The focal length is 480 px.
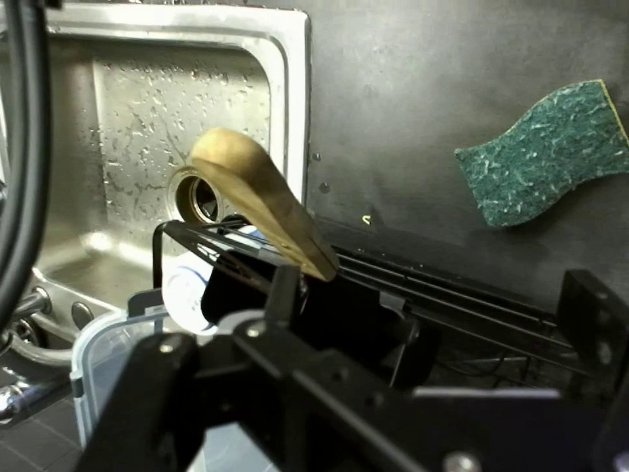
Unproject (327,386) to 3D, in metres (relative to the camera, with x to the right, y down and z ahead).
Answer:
(0.002, 0.027, 0.088)

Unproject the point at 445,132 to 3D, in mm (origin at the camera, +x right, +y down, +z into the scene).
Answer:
(110, -87, 395)

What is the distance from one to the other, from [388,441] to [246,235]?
0.365m

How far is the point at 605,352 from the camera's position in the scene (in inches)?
5.11

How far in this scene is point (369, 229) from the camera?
459mm

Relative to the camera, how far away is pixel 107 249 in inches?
34.02

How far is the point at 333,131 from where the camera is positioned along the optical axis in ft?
1.481

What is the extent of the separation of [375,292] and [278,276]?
5.54 inches

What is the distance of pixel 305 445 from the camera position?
10.0cm

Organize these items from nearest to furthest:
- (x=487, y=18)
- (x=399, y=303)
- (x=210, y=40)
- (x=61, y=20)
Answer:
(x=399, y=303)
(x=487, y=18)
(x=210, y=40)
(x=61, y=20)

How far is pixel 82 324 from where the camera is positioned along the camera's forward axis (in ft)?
2.457

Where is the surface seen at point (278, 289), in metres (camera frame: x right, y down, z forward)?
(-0.010, 0.015, 0.137)

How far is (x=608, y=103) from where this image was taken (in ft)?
1.009

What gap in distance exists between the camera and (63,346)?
80.4 centimetres

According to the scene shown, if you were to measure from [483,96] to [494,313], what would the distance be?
0.559 feet

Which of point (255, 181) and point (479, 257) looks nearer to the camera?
point (255, 181)

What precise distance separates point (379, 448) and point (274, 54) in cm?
44.0

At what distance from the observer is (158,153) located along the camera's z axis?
2.523 ft

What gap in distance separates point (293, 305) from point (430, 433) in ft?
0.209

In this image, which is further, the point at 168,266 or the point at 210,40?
the point at 210,40

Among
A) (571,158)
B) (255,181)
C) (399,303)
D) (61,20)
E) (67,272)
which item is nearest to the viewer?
(255,181)

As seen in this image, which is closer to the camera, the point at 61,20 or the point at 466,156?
the point at 466,156

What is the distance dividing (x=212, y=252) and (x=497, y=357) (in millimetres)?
239
